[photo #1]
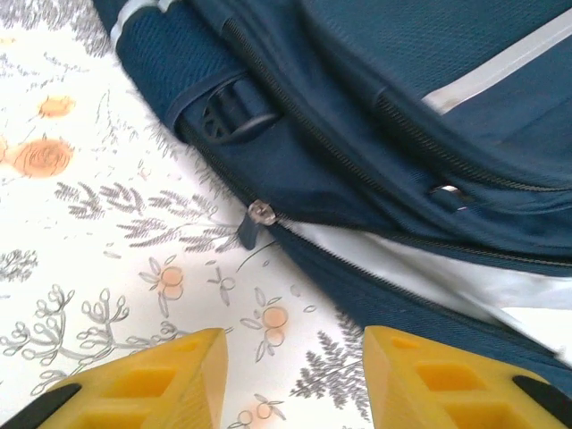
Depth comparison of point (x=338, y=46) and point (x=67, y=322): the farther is point (x=67, y=322).
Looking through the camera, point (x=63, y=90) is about 22 centimetres away.
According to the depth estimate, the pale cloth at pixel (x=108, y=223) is 19 centimetres from the camera.
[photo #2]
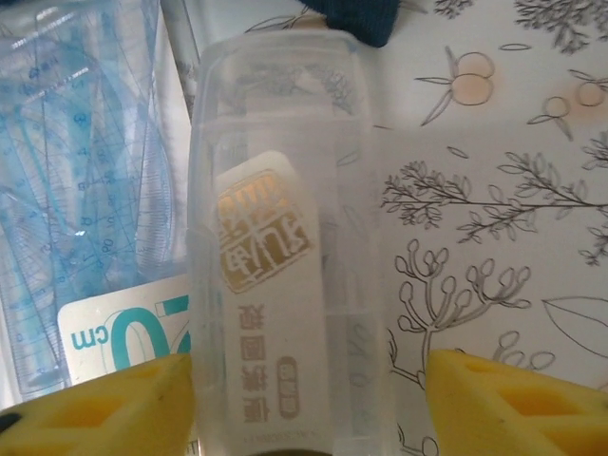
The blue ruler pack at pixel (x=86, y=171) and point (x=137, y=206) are 2 centimetres apart.
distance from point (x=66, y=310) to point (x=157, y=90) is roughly 7 centimetres
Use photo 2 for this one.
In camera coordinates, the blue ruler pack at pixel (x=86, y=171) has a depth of 11 centimetres.
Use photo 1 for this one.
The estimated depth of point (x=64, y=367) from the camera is 15 centimetres.
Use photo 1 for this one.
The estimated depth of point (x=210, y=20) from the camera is 18 centimetres.
